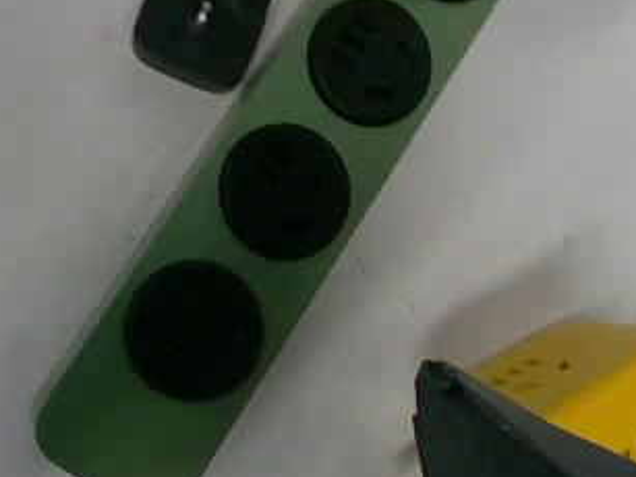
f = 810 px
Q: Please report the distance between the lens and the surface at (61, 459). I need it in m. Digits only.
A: 0.196
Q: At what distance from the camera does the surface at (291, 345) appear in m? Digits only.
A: 0.249
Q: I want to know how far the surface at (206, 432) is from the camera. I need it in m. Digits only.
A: 0.209
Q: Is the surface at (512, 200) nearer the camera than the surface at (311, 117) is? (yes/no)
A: no
